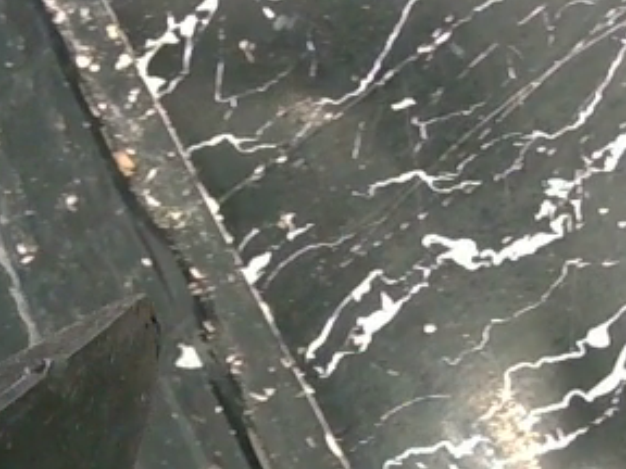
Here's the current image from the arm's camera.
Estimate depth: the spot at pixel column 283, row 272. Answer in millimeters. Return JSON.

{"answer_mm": 337}

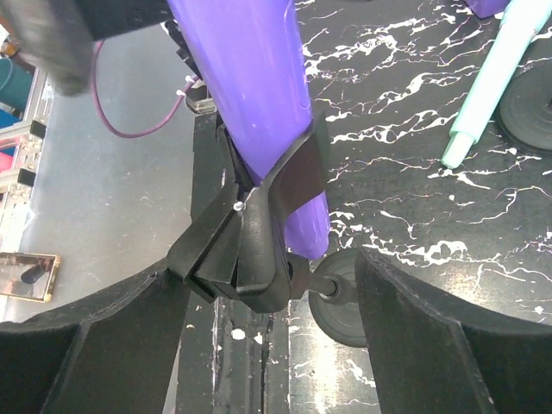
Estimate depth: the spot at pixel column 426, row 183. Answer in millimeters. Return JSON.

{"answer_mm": 395}

